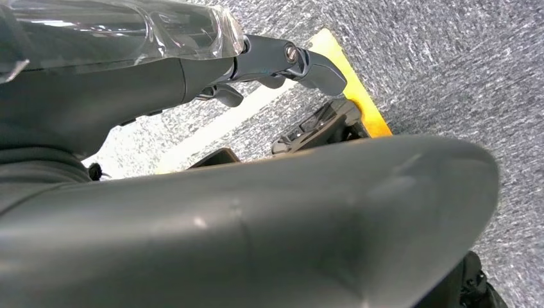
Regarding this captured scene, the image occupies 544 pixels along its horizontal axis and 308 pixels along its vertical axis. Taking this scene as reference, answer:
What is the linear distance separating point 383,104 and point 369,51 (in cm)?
10.4

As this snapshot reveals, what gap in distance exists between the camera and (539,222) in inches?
20.97

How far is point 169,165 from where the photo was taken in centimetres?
72.7

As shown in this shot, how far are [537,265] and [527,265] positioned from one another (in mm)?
17

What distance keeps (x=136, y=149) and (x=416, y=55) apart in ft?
2.252

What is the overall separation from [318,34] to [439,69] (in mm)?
230

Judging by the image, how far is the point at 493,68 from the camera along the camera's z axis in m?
0.473

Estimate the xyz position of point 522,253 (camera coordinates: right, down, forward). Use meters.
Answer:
(0.512, 0.198, 0.561)

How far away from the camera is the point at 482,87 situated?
0.485m

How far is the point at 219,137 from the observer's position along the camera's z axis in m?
0.660

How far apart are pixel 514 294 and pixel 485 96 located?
443 mm

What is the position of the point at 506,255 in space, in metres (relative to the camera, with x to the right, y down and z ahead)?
(0.489, 0.207, 0.571)

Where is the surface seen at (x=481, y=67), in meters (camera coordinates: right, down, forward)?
(0.364, -0.155, 0.477)

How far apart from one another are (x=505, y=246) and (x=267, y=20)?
0.669 m

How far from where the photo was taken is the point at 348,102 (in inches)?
21.34

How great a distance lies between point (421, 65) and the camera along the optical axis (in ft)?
1.645

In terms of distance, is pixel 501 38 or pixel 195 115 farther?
pixel 195 115

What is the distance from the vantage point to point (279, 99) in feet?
1.948

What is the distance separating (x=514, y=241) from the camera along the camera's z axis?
0.558 m

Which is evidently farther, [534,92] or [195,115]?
[195,115]
